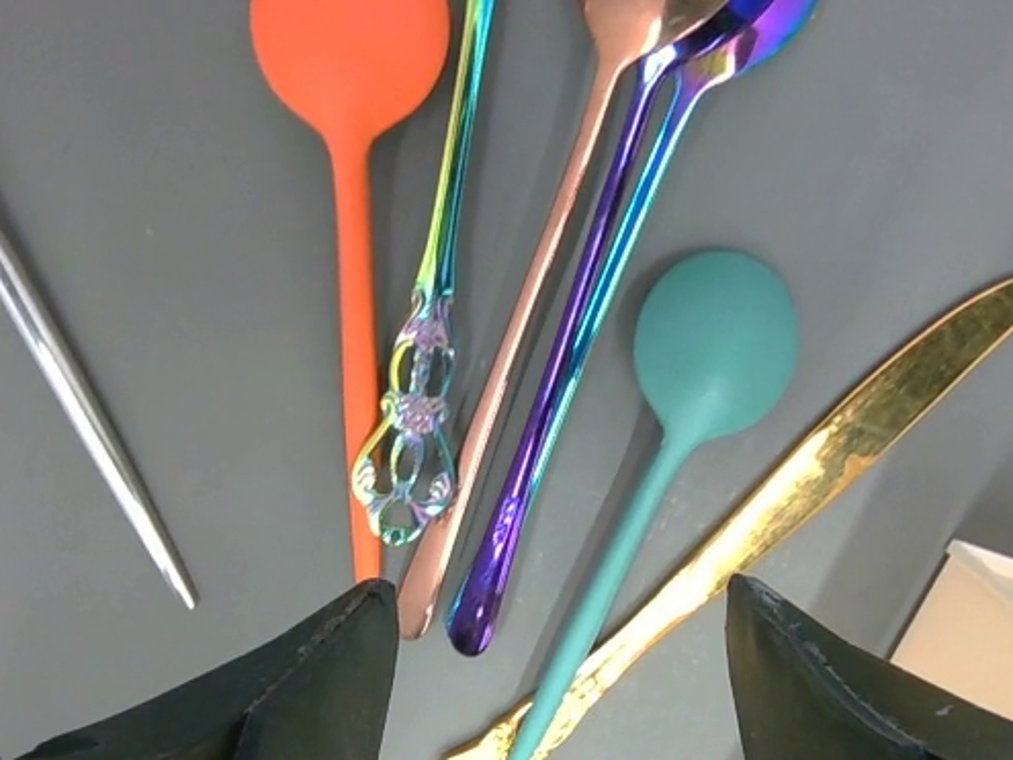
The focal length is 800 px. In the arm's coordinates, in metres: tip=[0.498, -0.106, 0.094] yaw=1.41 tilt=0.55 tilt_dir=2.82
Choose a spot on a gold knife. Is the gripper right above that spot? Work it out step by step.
Gold knife: at (844, 445)
Going straight down, the gripper lands at: (537, 488)
Error right in the image: about 0.083 m
Error up in the image: about 0.008 m
Image right, in the arm's axes = (cos(yaw), sin(yaw)) = (cos(1.41), sin(1.41)) = (0.160, 0.987)
Image up, in the arm's axes = (-sin(yaw), cos(yaw)) = (-0.987, 0.160)
Move = error right * image right + error up * image up = 0.083 * (0.160, 0.987) + 0.008 * (-0.987, 0.160) = (0.005, 0.083) m
Goal = tip + move = (0.498, -0.106) + (0.005, 0.083) = (0.503, -0.023) m
Length of the move = sqrt(0.005^2 + 0.083^2) = 0.083 m
Lined up (within 0.02 m)? 0.083 >= 0.02, so no
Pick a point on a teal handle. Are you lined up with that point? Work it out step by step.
Teal handle: at (586, 625)
Going straight down, the gripper lands at: (537, 488)
Error right in the image: about 0.013 m
Error up in the image: about -0.040 m
Image right, in the arm's axes = (cos(yaw), sin(yaw)) = (cos(1.41), sin(1.41)) = (0.160, 0.987)
Image up, in the arm's axes = (-sin(yaw), cos(yaw)) = (-0.987, 0.160)
Move = error right * image right + error up * image up = 0.013 * (0.160, 0.987) + (-0.040) * (-0.987, 0.160) = (0.042, 0.006) m
Goal = tip + move = (0.498, -0.106) + (0.042, 0.006) = (0.540, -0.100) m
Length of the move = sqrt(0.042^2 + 0.006^2) = 0.042 m
Lined up (within 0.02 m)? 0.042 >= 0.02, so no
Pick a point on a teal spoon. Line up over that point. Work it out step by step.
Teal spoon: at (717, 322)
Going straight down, the gripper lands at: (537, 488)
Error right in the image: about 0.043 m
Error up in the image: about 0.042 m
Image right, in the arm's axes = (cos(yaw), sin(yaw)) = (cos(1.41), sin(1.41)) = (0.160, 0.987)
Image up, in the arm's axes = (-sin(yaw), cos(yaw)) = (-0.987, 0.160)
Move = error right * image right + error up * image up = 0.043 * (0.160, 0.987) + 0.042 * (-0.987, 0.160) = (-0.035, 0.049) m
Goal = tip + move = (0.498, -0.106) + (-0.035, 0.049) = (0.463, -0.057) m
Length of the move = sqrt((-0.035)^2 + 0.049^2) = 0.060 m
Already lined up (within 0.02 m)? 0.060 >= 0.02, so no
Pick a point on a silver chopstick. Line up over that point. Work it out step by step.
Silver chopstick: at (25, 308)
Going straight down, the gripper lands at: (537, 488)
Error right in the image: about -0.120 m
Error up in the image: about 0.048 m
Image right, in the arm's axes = (cos(yaw), sin(yaw)) = (cos(1.41), sin(1.41)) = (0.160, 0.987)
Image up, in the arm's axes = (-sin(yaw), cos(yaw)) = (-0.987, 0.160)
Move = error right * image right + error up * image up = -0.120 * (0.160, 0.987) + 0.048 * (-0.987, 0.160) = (-0.067, -0.111) m
Goal = tip + move = (0.498, -0.106) + (-0.067, -0.111) = (0.431, -0.217) m
Length of the move = sqrt((-0.067)^2 + (-0.111)^2) = 0.130 m
Already lined up (within 0.02 m)? 0.130 >= 0.02, so no
